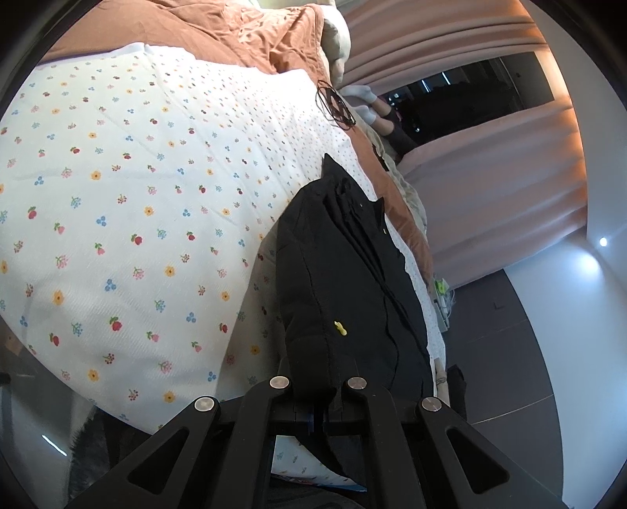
<question>Locate a flowered white bedspread and estimate the distance from the camera (mm). Not visible? Then just say 'not visible'.</question>
<answer>117,195, 107 millimeters</answer>
<question>How far is point 485,322 located from point 462,211 (mm)? No need to be exact.</question>
<answer>953 millimeters</answer>
<question>How far is the pink curtains at 489,176 from where the picture was taken (mm)? No need to be exact. Not visible? Then just say 'not visible'.</question>
<answer>1337 millimeters</answer>
